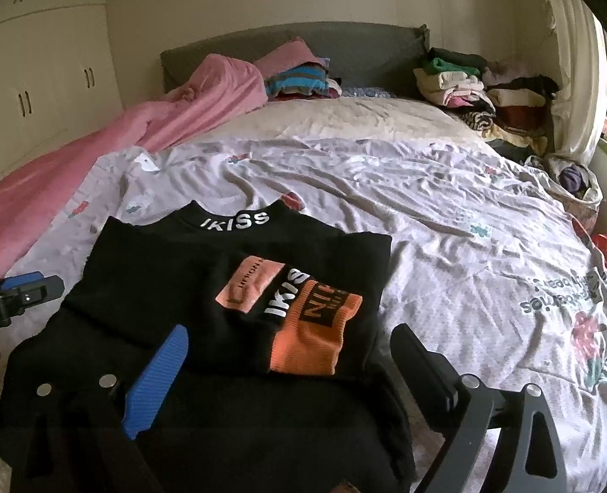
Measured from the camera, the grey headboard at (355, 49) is 1.435 m away.
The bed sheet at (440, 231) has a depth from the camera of 0.319 m.
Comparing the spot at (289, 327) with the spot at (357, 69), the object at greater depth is the spot at (357, 69).
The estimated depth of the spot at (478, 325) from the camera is 0.198 m.
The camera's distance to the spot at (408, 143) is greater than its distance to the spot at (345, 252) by 0.286 m.
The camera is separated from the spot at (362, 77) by 1.530 m.
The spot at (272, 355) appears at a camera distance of 0.174 m.
